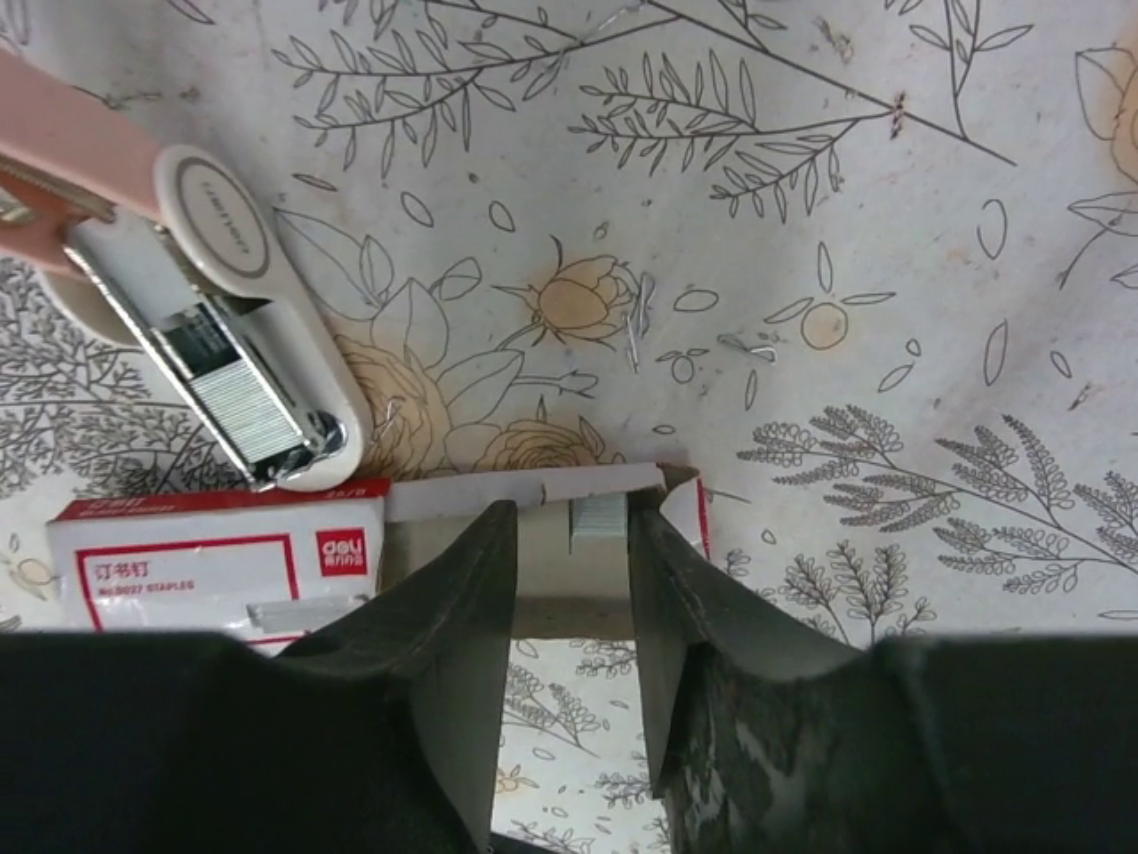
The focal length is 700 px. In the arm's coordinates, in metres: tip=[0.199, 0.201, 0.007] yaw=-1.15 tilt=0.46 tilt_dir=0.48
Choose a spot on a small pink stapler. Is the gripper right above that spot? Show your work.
Small pink stapler: at (152, 244)
Where the gripper would land: (572, 517)
Error right in the picture ≈ -0.067 m
Error up in the picture ≈ 0.061 m
Picture right, in the arm's axes = (cos(yaw), sin(yaw)) = (cos(-1.15), sin(-1.15)) = (0.408, -0.913)
Picture up, in the arm's axes = (-sin(yaw), cos(yaw)) = (0.913, 0.408)
Move = error right * picture right + error up * picture up = -0.067 * (0.408, -0.913) + 0.061 * (0.913, 0.408) = (0.028, 0.086) m
Goal = tip + move = (0.199, 0.201) + (0.028, 0.086) = (0.227, 0.287) m
Length of the move = sqrt(0.028^2 + 0.086^2) = 0.090 m
Lined up (within 0.02 m)? 0.090 >= 0.02, so no
